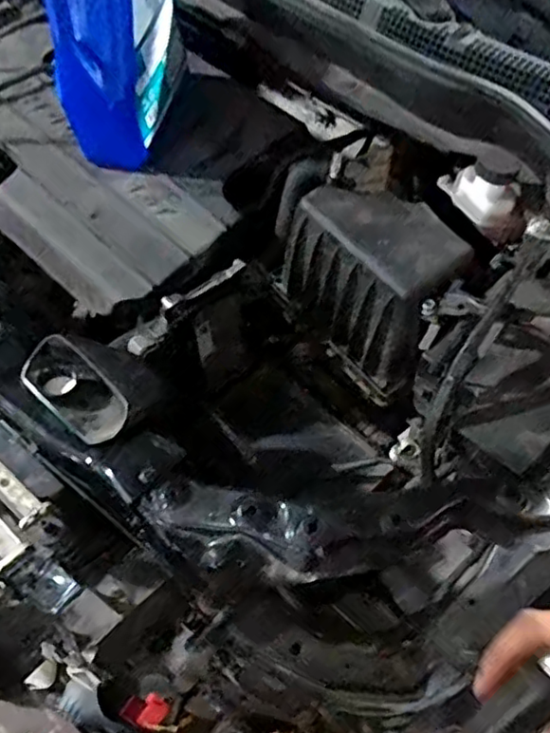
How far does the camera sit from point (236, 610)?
0.75 metres

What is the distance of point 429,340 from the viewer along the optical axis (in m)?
0.71

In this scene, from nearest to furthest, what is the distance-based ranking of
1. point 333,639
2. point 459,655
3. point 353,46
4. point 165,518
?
point 165,518, point 459,655, point 333,639, point 353,46

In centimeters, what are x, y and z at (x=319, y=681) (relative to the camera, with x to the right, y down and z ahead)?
(5.5, 39.0, 71.8)

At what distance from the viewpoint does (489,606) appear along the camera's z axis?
0.67m

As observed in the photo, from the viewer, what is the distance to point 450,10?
0.83 m

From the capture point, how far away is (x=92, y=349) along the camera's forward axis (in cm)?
70.2

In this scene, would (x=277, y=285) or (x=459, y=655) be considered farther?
(x=277, y=285)

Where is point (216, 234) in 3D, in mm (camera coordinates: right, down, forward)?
(-78, -167, 883)

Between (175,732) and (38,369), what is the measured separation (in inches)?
35.22

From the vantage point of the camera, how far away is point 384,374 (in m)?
0.80

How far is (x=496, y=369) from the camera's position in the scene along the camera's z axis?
693 mm

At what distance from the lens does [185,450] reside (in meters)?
0.66

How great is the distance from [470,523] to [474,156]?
1.590 ft

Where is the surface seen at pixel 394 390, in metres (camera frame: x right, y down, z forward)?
(0.151, 0.037, 0.800)

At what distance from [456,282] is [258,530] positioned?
0.36m

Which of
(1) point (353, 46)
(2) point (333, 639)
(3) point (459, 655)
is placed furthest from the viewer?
(1) point (353, 46)

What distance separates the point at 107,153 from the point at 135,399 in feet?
1.31

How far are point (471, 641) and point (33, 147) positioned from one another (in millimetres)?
909

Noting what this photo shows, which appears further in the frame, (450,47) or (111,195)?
(111,195)

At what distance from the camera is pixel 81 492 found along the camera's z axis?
0.68 m

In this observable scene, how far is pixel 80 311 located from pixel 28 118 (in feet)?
1.04

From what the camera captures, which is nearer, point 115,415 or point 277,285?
point 115,415
